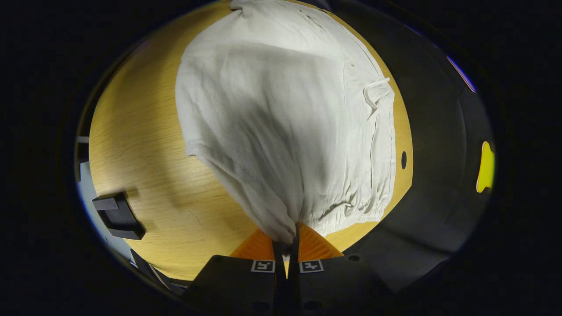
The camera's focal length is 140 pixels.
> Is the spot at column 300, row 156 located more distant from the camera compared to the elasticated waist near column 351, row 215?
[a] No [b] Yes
a
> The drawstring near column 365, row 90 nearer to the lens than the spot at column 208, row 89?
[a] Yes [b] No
b
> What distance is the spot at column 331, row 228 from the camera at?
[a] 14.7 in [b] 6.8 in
b
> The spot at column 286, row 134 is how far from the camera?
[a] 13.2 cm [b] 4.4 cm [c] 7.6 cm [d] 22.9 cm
a
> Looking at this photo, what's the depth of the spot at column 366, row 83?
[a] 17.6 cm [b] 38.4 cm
a
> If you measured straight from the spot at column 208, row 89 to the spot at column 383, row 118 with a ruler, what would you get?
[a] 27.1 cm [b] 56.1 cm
a
